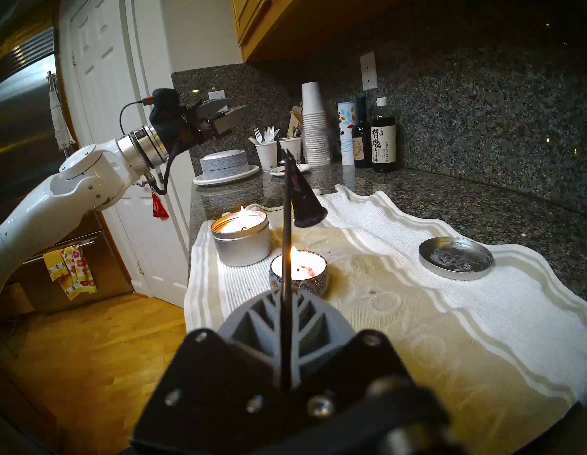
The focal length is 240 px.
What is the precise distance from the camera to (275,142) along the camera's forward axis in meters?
0.92

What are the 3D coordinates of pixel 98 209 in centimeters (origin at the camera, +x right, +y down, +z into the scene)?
(-33.7, -3.0, 36.8)

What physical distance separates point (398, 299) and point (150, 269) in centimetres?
175.8

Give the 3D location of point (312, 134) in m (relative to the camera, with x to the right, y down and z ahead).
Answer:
(0.071, -0.342, 0.864)

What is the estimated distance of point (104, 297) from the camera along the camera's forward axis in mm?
1695

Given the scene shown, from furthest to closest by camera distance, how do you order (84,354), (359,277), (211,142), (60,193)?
(84,354)
(211,142)
(60,193)
(359,277)

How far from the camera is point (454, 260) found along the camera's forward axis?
26.1 centimetres

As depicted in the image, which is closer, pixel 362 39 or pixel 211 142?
pixel 362 39

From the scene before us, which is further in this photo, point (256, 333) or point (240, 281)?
point (240, 281)

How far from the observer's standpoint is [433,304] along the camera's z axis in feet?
0.69

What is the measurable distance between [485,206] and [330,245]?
0.30 m

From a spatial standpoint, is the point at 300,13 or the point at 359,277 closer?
the point at 359,277

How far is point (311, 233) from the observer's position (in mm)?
369

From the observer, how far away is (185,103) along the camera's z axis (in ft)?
3.02

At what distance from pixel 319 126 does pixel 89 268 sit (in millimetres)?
1924

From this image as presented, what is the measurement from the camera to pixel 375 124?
636 millimetres

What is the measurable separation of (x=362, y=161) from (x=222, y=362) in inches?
30.57

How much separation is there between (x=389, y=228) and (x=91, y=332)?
2021 mm

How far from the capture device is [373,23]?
60.5 centimetres

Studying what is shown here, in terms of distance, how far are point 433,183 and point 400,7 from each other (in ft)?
1.54

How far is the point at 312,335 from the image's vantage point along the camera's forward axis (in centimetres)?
8.6

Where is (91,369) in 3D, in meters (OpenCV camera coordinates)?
(-1.172, 0.833, 1.116)

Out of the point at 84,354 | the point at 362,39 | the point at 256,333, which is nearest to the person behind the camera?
the point at 256,333
